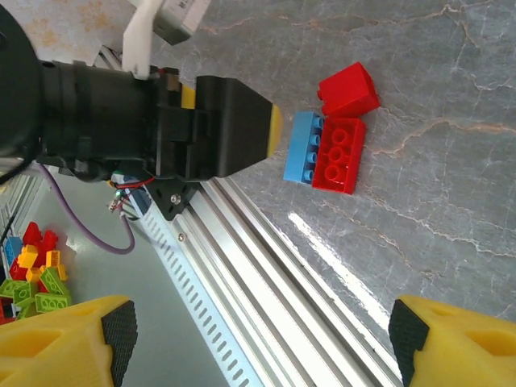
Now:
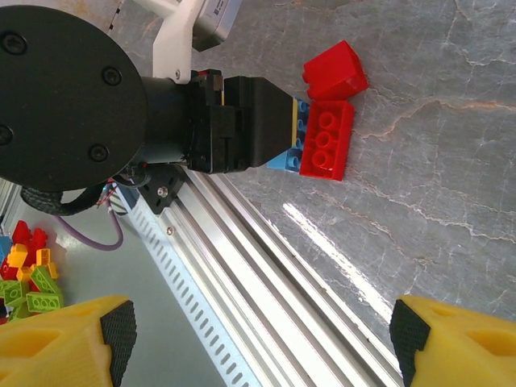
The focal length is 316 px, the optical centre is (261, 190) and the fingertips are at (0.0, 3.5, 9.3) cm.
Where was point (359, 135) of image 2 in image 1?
[369, 151]
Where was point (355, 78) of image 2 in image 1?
[368, 97]
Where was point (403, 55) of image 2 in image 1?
[414, 77]
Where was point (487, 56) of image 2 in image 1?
[494, 81]
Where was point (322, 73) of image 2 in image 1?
[336, 91]
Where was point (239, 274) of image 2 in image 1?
[249, 282]
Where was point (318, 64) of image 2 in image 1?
[332, 83]
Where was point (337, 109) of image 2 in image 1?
[350, 126]
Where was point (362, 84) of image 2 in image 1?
[374, 103]
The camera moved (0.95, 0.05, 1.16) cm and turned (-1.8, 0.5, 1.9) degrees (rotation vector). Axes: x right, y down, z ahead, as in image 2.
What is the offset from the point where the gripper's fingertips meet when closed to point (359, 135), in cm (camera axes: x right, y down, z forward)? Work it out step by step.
In image 1: (369, 151)
Lens distortion: small
With the camera's turn undone = (369, 151) rotated by (1.8, -0.5, -1.9) degrees = (365, 137)
Parallax in x = 365 - 359 = 6 px, too small to triangulate
Estimated depth: about 26.4 cm
Right of the camera = (x - centre x) * depth / focal length = (359 - 261) * 26.4 / 316 = 8.2 cm
Down from the camera = (y - centre y) * depth / focal length = (135 - 190) * 26.4 / 316 = -4.6 cm
From the fingertips = (right, down, depth) - fingertips = (8.2, -4.6, 26.4) - (0.0, 3.5, 9.3) = (8.2, -8.1, 17.1) cm
Between the fingers? no
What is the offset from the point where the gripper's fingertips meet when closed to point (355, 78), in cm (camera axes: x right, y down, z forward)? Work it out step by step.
In image 1: (368, 97)
Lens distortion: small
With the camera's turn undone = (368, 97) rotated by (1.8, -0.5, -1.9) degrees = (363, 83)
Parallax in x = 363 - 355 = 8 px, too small to triangulate
Estimated depth: about 24.4 cm
Right of the camera: about 7.4 cm
Down from the camera: about -8.7 cm
From the fingertips = (right, down, depth) - fingertips = (7.4, -8.7, 24.4) - (0.0, 3.5, 9.3) = (7.4, -12.2, 15.1) cm
Between the fingers? no
